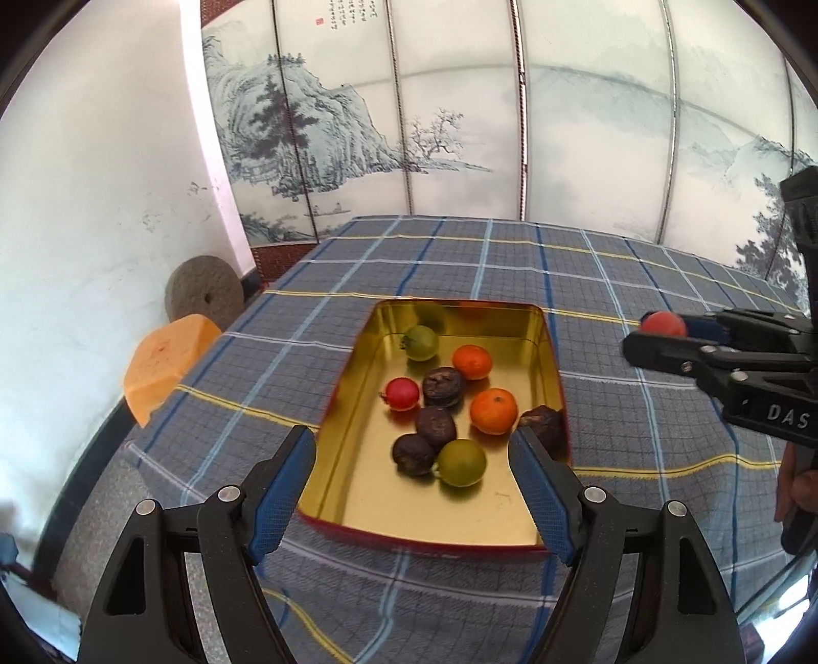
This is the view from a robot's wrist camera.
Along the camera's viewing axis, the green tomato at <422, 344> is 30.7 centimeters out.
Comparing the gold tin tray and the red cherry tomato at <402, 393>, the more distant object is the red cherry tomato.
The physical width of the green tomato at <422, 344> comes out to 3.5 centimeters.
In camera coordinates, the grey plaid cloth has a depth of 21.8 centimeters.
